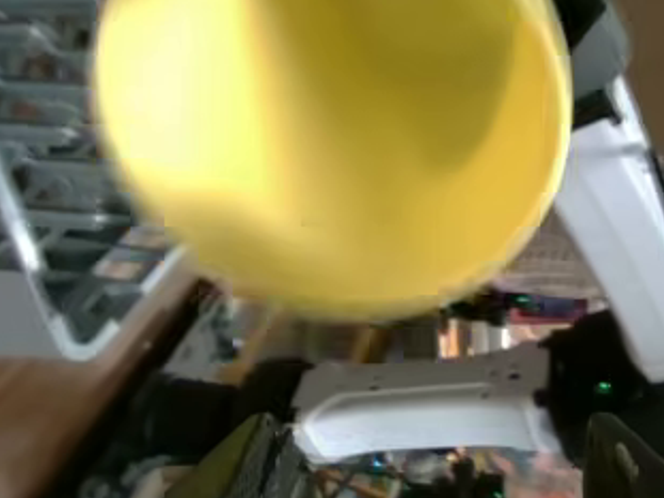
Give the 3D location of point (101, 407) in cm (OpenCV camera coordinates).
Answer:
(-17.5, 12.1, 57.8)

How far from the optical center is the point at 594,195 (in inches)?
12.66

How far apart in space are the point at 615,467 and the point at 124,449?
21.13 inches

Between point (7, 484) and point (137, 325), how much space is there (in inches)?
6.09

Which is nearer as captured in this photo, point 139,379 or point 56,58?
point 56,58

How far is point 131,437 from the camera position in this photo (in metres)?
0.567

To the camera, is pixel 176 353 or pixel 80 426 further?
pixel 176 353

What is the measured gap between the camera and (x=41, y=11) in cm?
39.0

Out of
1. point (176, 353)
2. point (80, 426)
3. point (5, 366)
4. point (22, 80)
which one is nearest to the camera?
point (22, 80)

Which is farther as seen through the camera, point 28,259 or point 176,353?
point 176,353

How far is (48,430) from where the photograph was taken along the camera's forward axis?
524mm

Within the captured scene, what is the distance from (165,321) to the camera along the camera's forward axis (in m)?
0.650

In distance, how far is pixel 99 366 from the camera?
0.570 metres

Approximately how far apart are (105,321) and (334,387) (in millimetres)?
188

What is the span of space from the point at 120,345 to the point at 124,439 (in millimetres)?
74

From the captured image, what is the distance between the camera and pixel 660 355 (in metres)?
0.371

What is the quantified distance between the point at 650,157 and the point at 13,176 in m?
0.362

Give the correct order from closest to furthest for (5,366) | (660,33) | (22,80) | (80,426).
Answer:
1. (22,80)
2. (5,366)
3. (80,426)
4. (660,33)

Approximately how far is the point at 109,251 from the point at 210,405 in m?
0.175

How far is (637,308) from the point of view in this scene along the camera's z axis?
357mm

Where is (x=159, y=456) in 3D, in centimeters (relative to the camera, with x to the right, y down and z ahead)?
(-13.3, 16.2, 58.4)

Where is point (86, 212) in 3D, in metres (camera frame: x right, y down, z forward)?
(-0.134, -0.021, 0.409)

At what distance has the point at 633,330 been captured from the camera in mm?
368
